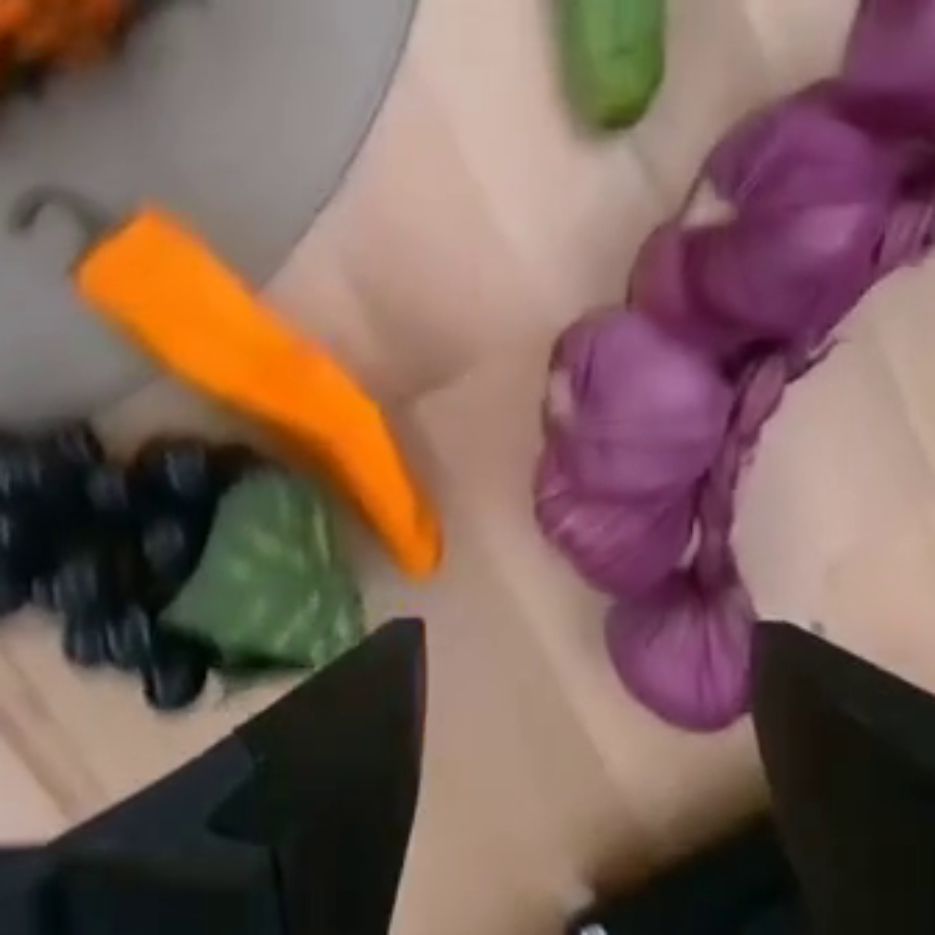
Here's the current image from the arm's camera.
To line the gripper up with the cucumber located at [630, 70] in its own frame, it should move 1 in right and 3 in up.
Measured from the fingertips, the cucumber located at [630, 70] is 7 in away.
